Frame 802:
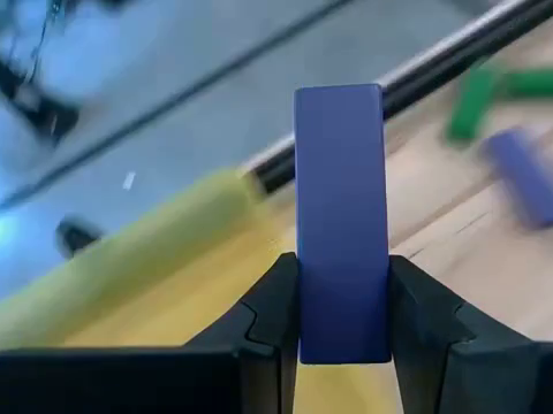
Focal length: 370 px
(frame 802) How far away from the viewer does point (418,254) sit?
Approximately 25.0 cm.
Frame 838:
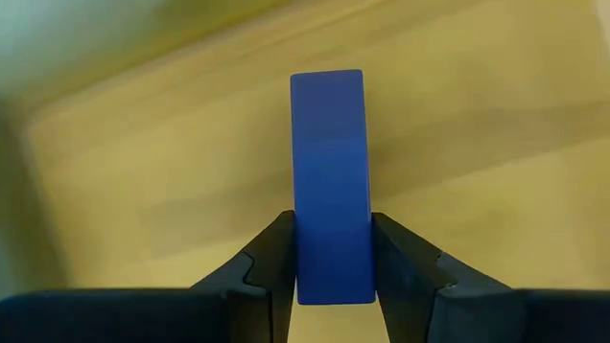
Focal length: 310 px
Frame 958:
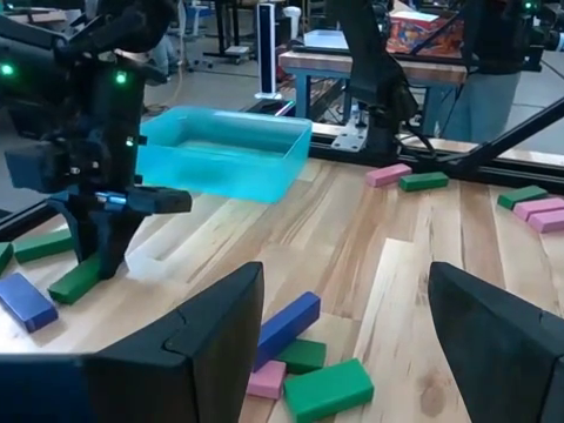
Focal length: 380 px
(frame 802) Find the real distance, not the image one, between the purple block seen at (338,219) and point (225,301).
20.1 cm or so.
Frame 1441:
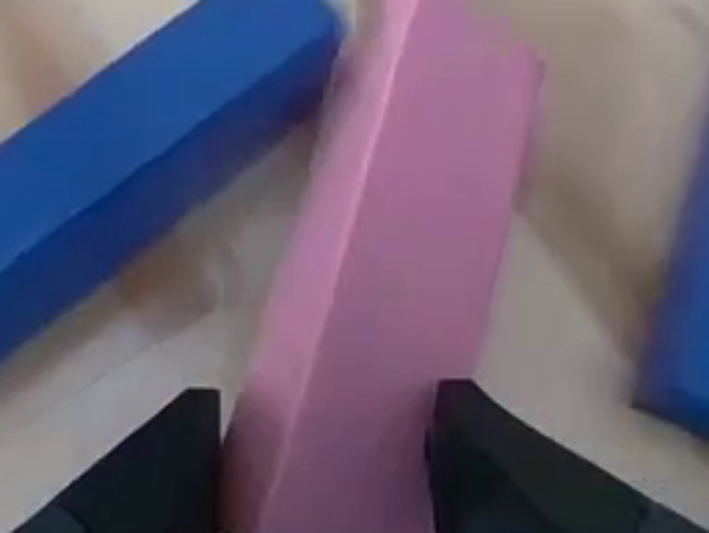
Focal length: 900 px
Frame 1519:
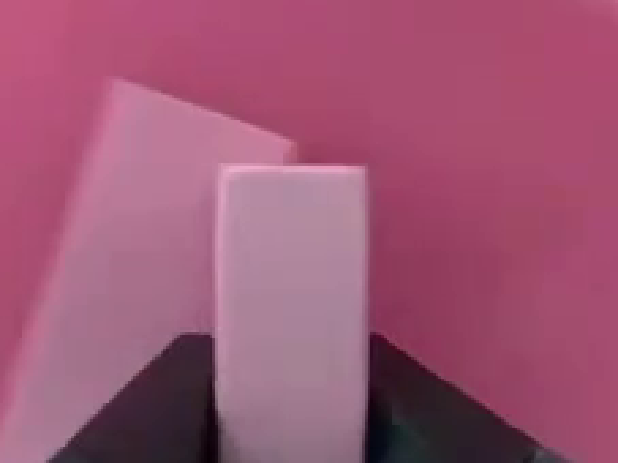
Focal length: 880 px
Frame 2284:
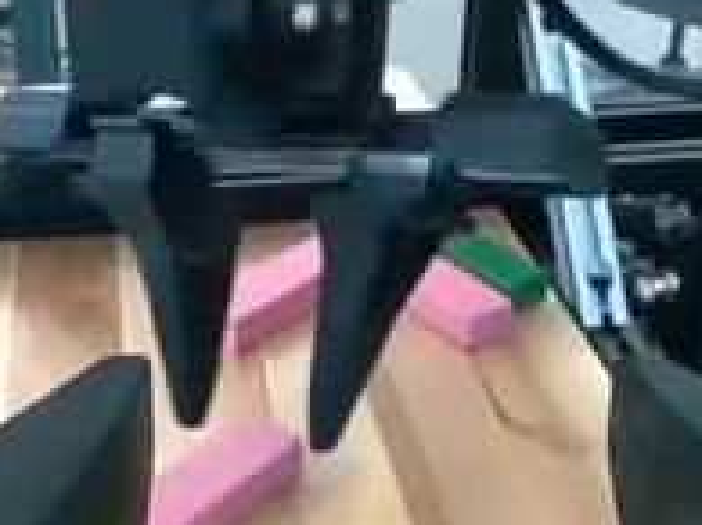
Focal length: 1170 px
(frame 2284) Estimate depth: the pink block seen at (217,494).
The depth is 37.0 cm.
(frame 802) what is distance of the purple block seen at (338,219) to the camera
Around 9.6 cm.
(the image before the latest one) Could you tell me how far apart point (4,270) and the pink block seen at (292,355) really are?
6.3 cm
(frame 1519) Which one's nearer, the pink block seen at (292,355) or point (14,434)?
The pink block seen at (292,355) is closer to the camera.
